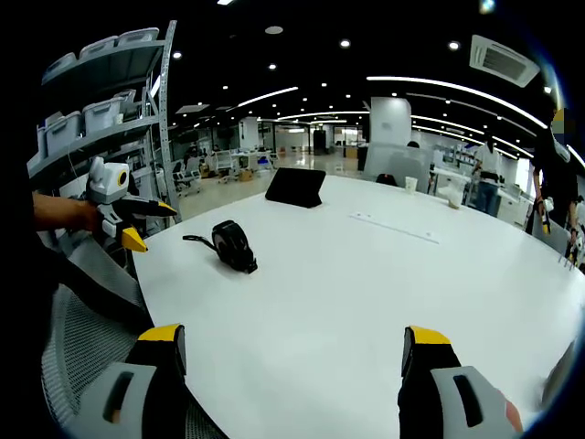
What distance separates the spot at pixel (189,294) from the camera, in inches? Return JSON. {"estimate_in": 11.6}
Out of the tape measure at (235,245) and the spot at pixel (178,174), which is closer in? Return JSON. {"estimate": "tape measure at (235,245)"}
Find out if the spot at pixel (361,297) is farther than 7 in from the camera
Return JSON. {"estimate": true}
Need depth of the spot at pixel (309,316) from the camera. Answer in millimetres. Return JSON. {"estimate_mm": 257}
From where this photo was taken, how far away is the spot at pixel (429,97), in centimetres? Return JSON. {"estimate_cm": 304.4}
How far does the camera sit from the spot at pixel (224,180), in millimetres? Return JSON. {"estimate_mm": 4185}
